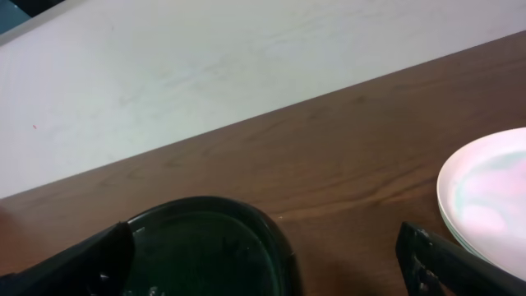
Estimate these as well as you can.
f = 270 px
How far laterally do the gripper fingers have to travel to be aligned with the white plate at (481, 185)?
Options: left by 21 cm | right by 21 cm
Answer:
right by 21 cm
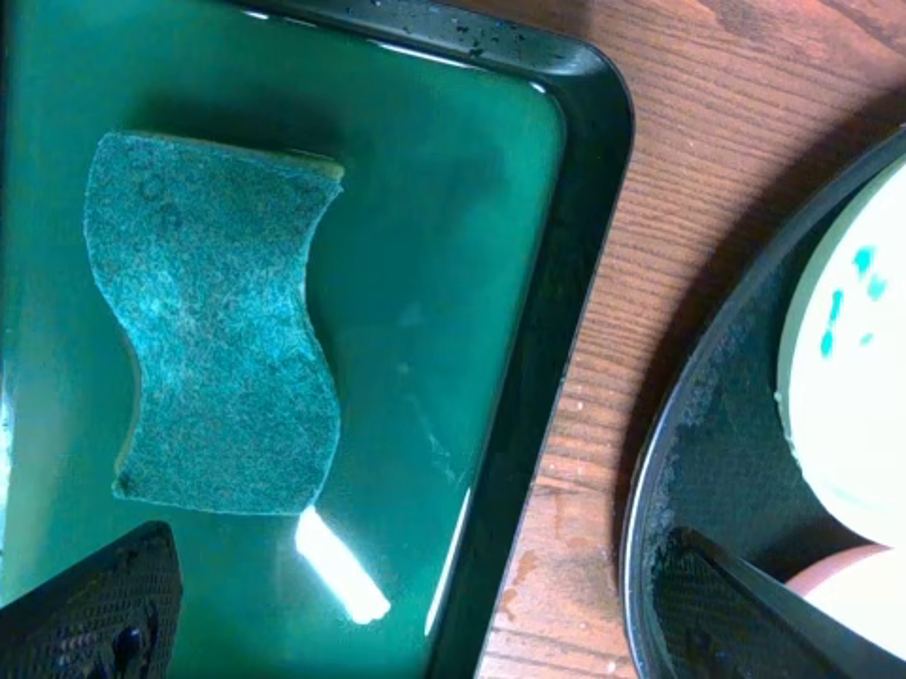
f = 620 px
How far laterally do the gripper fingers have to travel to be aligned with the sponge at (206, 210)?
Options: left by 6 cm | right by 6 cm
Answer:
left by 6 cm
